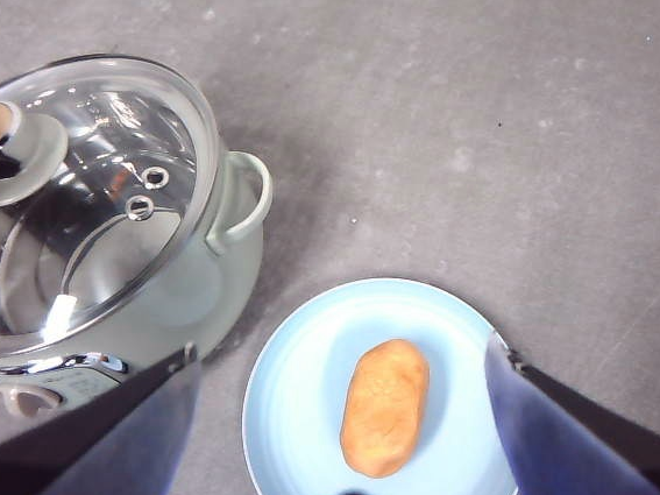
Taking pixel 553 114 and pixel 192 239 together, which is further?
pixel 553 114

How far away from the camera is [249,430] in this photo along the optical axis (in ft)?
1.232

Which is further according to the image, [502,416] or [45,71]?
[45,71]

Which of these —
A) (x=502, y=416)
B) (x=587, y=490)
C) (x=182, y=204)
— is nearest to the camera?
(x=587, y=490)

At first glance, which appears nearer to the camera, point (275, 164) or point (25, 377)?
point (25, 377)

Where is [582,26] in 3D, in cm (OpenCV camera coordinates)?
(25.8, -22.6, 53.5)

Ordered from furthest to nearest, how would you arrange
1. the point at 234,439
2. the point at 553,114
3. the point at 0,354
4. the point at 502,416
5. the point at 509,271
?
the point at 553,114 > the point at 509,271 > the point at 234,439 > the point at 0,354 > the point at 502,416

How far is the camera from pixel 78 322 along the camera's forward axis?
0.309 metres

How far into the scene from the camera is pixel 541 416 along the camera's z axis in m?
0.101

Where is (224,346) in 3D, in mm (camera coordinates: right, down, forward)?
(-87, 81, 432)

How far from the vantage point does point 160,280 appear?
0.324 metres

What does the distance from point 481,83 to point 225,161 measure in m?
0.289

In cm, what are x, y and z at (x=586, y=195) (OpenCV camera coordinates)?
(21.8, -4.5, 44.3)

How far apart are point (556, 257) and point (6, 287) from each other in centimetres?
44.4

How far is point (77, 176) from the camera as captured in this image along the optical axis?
0.453m

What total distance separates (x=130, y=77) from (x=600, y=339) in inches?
15.94

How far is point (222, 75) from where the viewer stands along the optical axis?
0.588 metres

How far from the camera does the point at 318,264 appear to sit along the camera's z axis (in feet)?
1.495

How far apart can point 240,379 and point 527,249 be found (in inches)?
10.07

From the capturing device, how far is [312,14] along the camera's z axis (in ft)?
2.011

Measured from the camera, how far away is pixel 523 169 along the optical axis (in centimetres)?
46.6

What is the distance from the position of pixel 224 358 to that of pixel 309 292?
87 millimetres

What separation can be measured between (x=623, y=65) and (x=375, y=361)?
0.386m
